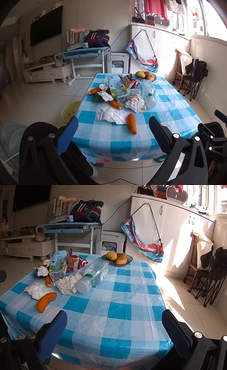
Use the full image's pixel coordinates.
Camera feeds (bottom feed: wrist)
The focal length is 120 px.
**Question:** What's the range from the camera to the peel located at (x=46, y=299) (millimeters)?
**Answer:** About 254 mm.

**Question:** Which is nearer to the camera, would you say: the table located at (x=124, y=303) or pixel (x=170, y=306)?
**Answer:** The table located at (x=124, y=303).

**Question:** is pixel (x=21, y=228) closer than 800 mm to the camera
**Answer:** No.

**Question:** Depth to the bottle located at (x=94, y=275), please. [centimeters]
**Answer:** About 34.2 cm.

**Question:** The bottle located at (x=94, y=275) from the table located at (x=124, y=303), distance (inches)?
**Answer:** About 4.8 in.

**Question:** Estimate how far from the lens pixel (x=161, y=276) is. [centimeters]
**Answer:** About 149.2 cm.

